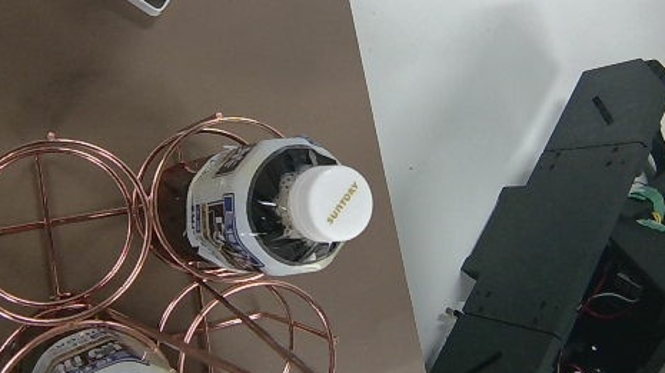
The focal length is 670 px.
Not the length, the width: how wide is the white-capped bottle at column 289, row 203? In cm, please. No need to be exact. 6 centimeters
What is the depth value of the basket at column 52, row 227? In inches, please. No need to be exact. 16 inches
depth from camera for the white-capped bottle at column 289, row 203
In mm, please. 273 millimeters
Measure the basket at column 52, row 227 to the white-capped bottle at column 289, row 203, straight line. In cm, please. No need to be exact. 21 centimeters
